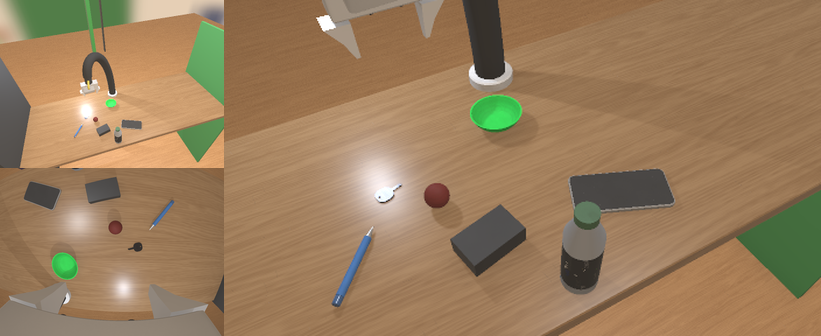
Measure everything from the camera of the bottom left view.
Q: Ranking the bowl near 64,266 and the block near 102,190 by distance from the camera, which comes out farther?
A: bowl
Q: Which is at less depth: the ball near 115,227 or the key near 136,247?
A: ball
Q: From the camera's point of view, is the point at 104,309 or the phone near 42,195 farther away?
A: point at 104,309
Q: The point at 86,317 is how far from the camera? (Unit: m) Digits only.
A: 1.610
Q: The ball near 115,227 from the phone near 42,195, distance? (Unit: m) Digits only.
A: 0.276
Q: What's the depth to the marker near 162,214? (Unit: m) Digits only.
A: 0.316
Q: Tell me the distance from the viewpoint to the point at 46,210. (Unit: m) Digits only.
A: 0.334
